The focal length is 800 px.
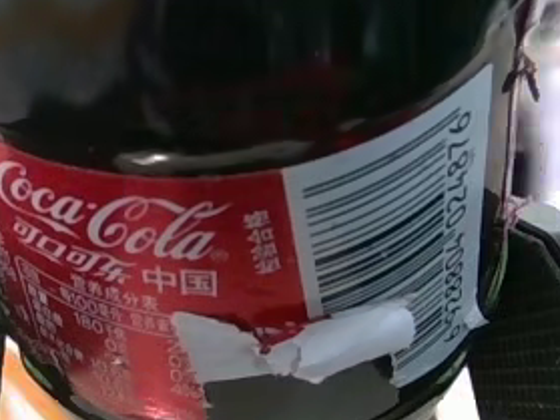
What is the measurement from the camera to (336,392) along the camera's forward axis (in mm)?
72

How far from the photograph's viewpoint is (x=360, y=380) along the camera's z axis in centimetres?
7.2

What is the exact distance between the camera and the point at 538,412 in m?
0.08

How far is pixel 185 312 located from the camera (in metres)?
0.06

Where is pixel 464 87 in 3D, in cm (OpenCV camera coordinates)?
(1.3, -0.9, 6.1)

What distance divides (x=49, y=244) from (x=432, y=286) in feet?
0.11

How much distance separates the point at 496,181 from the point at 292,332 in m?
0.02

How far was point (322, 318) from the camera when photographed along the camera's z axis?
0.216 feet

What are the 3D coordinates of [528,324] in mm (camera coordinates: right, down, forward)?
(24, 11, 83)

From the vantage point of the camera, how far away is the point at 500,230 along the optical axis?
79 millimetres

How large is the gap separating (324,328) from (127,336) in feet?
0.05

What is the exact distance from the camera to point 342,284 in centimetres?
6.5

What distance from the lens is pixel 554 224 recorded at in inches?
3.42

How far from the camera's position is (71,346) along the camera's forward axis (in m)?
0.07

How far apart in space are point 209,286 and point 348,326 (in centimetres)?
1.3

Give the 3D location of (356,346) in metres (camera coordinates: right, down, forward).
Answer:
(0.006, 0.011, 0.068)

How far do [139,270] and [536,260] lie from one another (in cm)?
4.1

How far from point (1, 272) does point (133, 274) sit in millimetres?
16
